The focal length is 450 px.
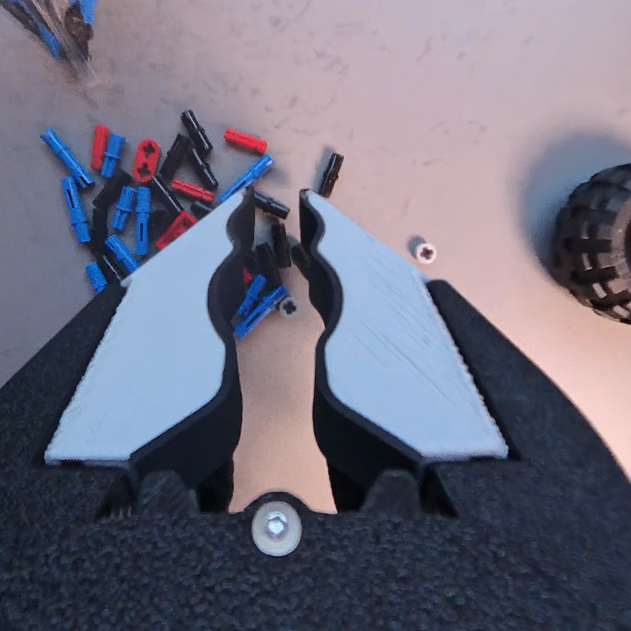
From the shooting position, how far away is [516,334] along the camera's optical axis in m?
0.18

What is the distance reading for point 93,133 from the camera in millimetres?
146

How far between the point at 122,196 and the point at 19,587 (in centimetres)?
12.5

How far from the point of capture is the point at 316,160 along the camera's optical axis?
0.518 ft

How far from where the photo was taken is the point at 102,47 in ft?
0.46

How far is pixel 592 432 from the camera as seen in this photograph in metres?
0.07

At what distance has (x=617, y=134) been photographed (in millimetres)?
169

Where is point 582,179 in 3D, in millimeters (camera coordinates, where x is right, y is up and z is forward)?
(99, 54, 170)

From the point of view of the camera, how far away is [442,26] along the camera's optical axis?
0.505 ft

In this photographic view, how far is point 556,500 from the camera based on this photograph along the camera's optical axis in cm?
6.6

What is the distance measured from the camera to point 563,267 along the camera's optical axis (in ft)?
0.53

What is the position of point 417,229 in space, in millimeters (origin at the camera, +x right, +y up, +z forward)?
(37, 34, 167)

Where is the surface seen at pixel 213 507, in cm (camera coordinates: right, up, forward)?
(-3.8, -6.7, 17.6)
